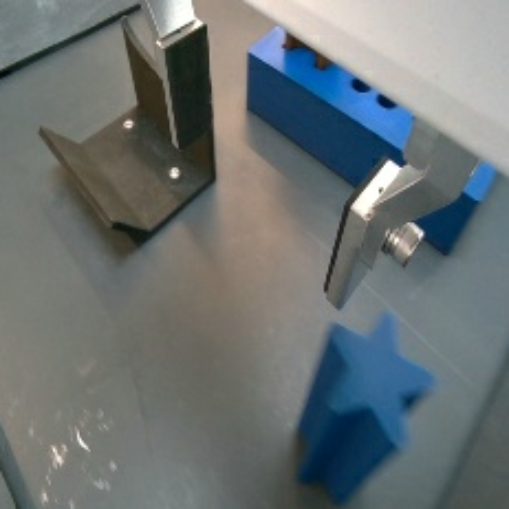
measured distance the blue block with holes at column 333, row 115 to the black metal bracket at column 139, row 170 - 181 mm
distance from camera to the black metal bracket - 322 mm
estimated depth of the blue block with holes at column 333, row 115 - 301 mm
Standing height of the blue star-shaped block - 101 mm
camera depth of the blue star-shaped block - 137 mm
